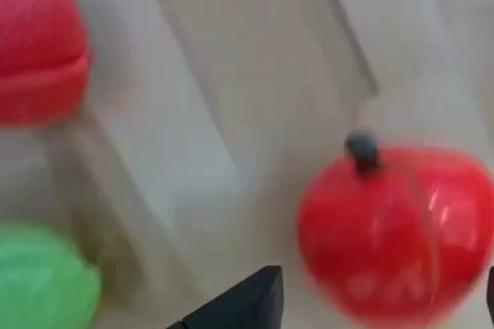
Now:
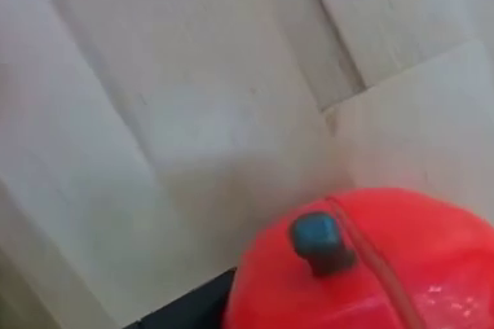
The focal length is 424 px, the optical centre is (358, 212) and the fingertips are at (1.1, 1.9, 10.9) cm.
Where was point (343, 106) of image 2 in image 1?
[363, 106]
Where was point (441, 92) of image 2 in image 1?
[432, 100]
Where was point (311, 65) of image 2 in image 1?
[341, 74]
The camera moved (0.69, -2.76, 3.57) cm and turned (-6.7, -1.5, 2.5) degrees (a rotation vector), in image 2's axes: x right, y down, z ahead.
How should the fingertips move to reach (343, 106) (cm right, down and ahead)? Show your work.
Match in image 1: (363, 106)
Lens distortion: small
With the camera's turn undone = (363, 106) rotated by (6.7, 1.5, -2.5) degrees = (369, 51)
Shift in y = 51 - 106 = -55 px
Pixels from centre = 51 - 212 = -161 px
Depth = (focal length * move down - pixels from centre * move ahead) / shift = (424 * (-2.76) - (-161) * 3.57) / (-55) = (-1170.24 - (-574.77)) / (-55) = -595.47 / (-55) = 10.8 cm
Right of the camera = (x - centre x) * depth / focal length = (343 - 358) * 10.8 / 424 = -0.4 cm
Down from the camera = (y - centre y) * depth / focal length = (106 - 212) * 10.8 / 424 = -2.7 cm
From the fingertips = (right, down, depth) - fingertips = (-0.4, -2.7, 10.8) - (1.1, 1.9, 10.9) = (-1.5, -4.6, -0.1) cm
Would closing now pinch that exact spot? no
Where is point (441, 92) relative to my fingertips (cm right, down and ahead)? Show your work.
Match in image 1: (432, 100)
Lens distortion: small
With the camera's turn undone = (432, 100) rotated by (6.7, 1.5, -2.5) degrees = (440, 41)
Shift in y = 41 - 92 = -51 px
Pixels from centre = 41 - 212 = -171 px
Depth = (focal length * move down - pixels from centre * move ahead) / shift = (424 * (-2.76) - (-171) * 3.57) / (-51) = (-1170.24 - (-610.47)) / (-51) = -559.77 / (-51) = 11.0 cm
Right of the camera = (x - centre x) * depth / focal length = (441 - 358) * 11.0 / 424 = 2.2 cm
Down from the camera = (y - centre y) * depth / focal length = (92 - 212) * 11.0 / 424 = -3.1 cm
From the fingertips = (right, down, depth) - fingertips = (2.2, -3.1, 11.0) - (1.1, 1.9, 10.9) = (1.1, -5.0, 0.1) cm
Would closing now pinch that exact spot? no
